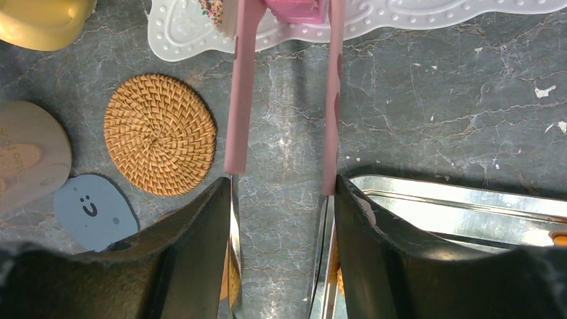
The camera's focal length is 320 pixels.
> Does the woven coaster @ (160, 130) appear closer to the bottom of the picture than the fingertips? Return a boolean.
False
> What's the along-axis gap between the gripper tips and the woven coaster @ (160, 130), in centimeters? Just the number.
8.5
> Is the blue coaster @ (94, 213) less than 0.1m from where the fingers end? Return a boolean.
False
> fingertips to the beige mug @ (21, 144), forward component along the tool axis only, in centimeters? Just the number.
7.0
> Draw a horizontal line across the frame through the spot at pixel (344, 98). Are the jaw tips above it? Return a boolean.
False
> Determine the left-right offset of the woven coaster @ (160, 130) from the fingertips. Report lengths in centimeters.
left by 9.6
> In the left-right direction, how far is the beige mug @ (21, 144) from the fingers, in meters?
left by 0.196
